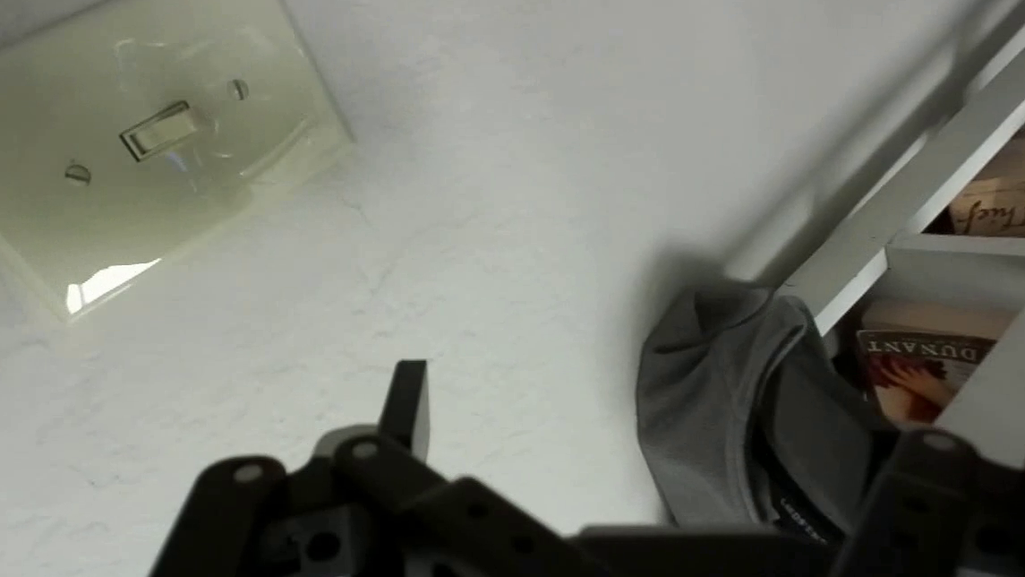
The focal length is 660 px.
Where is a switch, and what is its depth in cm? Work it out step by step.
Pixel: (171, 124)
Endpoints: (129, 149), (194, 112)
Span in pixels = sqrt((194 - 129)**2 + (149 - 112)**2) = 75 px
Physical span ~ 2.5 cm
Depth = focal length * physical span / span in pixels = 660 * 2.5 / 75 = 22.0 cm
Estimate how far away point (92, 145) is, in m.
0.21
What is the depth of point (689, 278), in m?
0.43
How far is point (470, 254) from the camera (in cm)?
32.1
